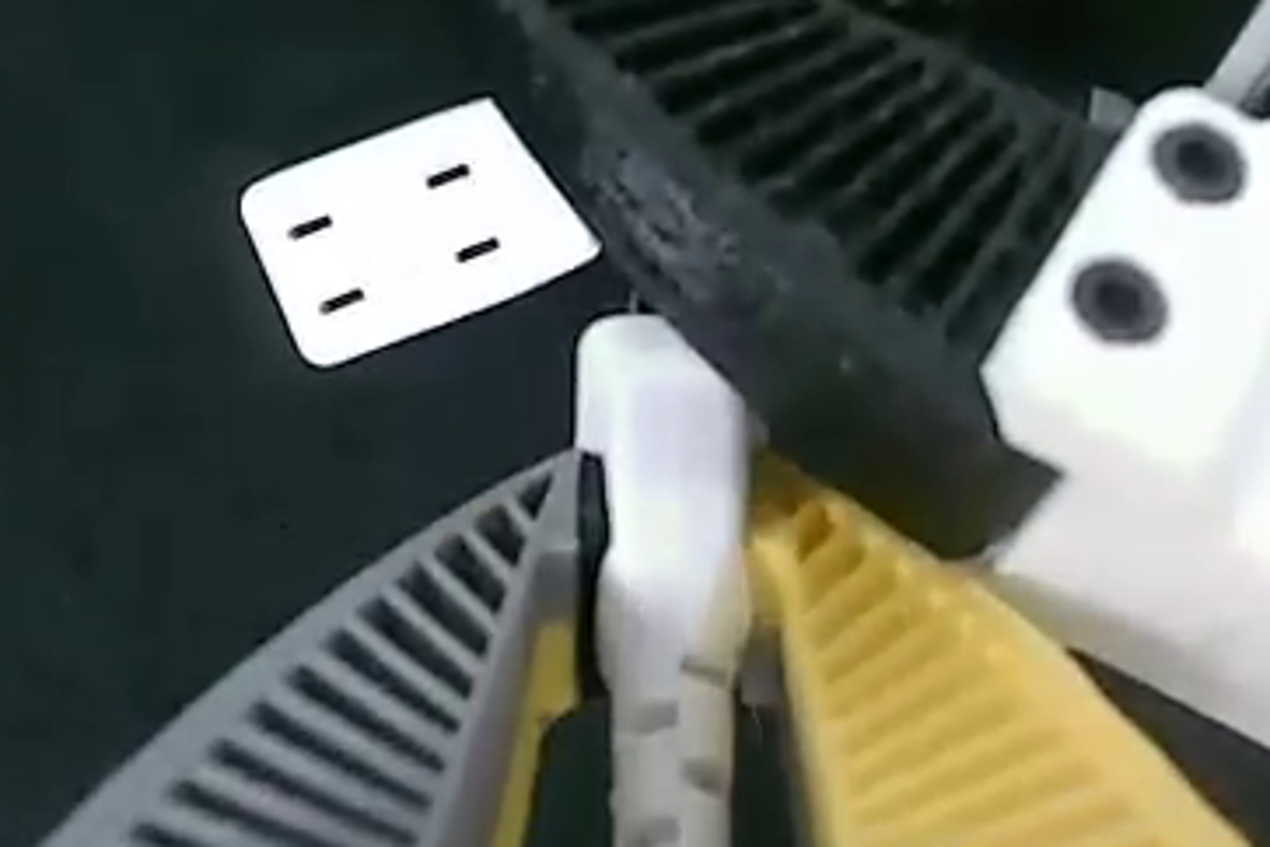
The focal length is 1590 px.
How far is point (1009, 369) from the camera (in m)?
0.098
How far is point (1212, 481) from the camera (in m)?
0.094
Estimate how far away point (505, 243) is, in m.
0.272
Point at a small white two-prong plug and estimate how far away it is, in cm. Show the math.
Position in the image: (666, 659)
Opposite edges: (596, 628), (746, 628)
Apparent size = 746 - 596 = 150 px
Real size ≈ 1.1 cm
Distance = focal length × real size / apparent size = 1590 × 1.1 / 150 = 11.7 cm
